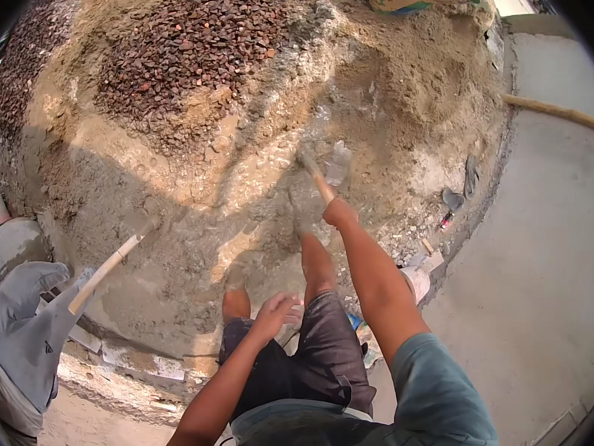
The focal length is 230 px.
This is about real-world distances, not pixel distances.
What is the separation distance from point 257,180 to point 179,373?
4.576 ft

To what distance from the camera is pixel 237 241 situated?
38.80 inches

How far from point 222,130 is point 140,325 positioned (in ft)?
3.943

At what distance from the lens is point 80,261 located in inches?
32.69

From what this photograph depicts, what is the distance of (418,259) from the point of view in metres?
1.166

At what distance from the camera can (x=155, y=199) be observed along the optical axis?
81.6 cm

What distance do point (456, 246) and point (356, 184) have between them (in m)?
0.794

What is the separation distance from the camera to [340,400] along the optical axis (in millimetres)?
383

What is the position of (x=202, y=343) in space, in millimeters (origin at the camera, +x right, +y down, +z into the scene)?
(-561, 710, 1146)

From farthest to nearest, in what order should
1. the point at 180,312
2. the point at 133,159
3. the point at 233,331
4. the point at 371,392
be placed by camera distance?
the point at 180,312 > the point at 133,159 > the point at 233,331 > the point at 371,392

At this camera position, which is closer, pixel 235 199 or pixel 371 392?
pixel 371 392

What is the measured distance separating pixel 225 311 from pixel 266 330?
48.0 cm

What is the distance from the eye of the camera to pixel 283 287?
3.633 feet

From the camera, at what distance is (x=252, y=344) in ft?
1.225

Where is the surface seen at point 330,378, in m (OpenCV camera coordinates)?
(0.079, 0.349, 0.428)

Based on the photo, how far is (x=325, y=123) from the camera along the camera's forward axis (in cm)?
95.0

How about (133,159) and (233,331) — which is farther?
(133,159)

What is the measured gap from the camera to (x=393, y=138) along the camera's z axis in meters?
0.898

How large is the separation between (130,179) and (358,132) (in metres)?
1.020

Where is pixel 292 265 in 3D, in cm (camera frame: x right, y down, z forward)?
(-2.0, 20.3, 108.2)

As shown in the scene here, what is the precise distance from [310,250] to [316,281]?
16.0cm

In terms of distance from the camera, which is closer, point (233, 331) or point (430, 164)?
point (233, 331)

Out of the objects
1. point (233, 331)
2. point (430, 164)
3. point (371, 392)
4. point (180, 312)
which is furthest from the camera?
point (180, 312)
